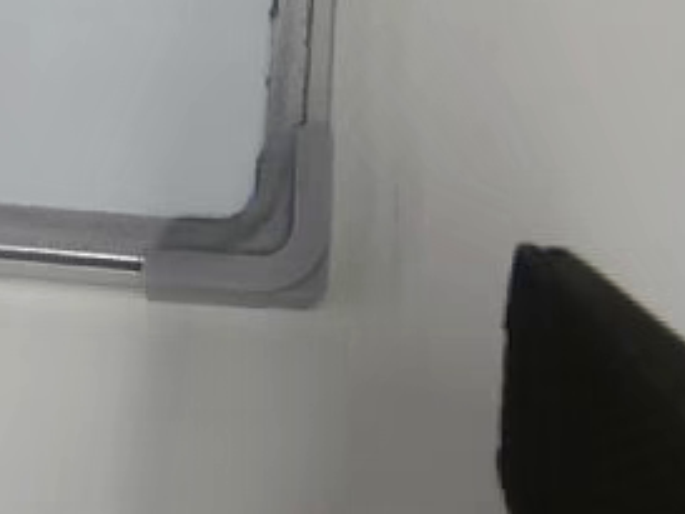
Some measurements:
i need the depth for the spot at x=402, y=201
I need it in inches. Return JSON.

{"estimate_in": 13.1}

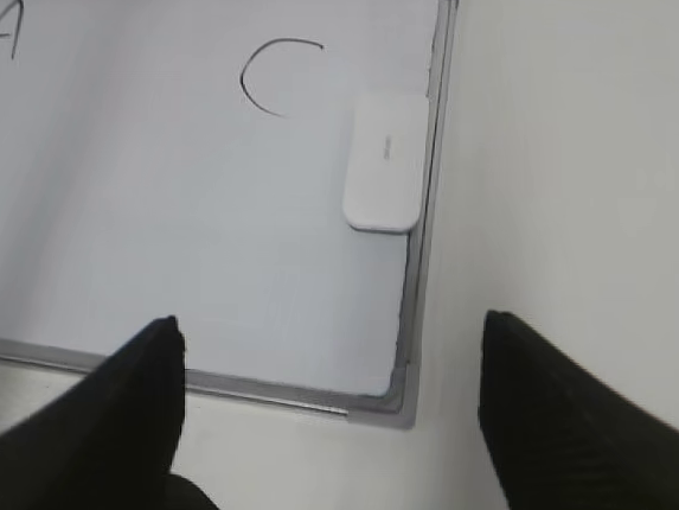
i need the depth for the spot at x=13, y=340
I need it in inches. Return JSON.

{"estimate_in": 17.6}

